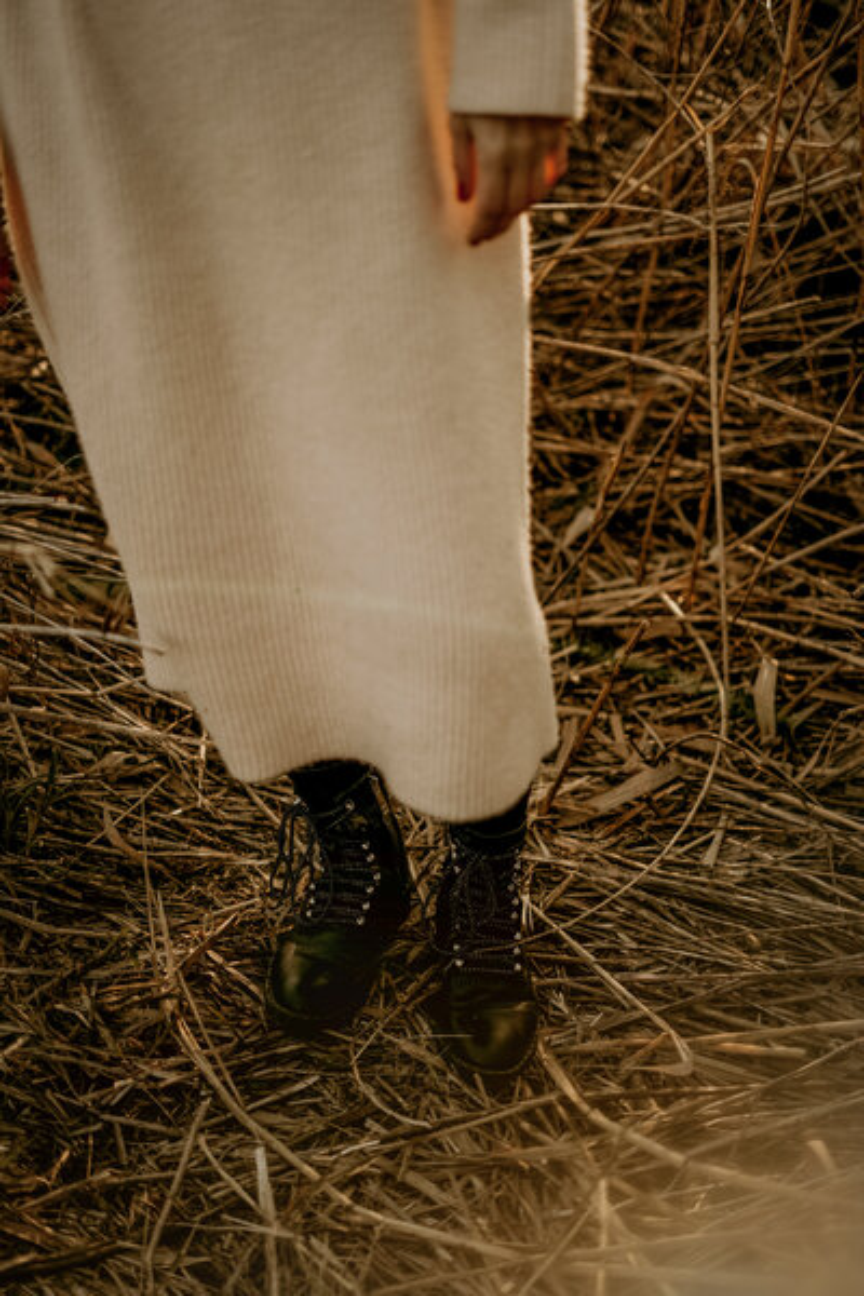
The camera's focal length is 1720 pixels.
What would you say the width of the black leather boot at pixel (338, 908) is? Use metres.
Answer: 0.12
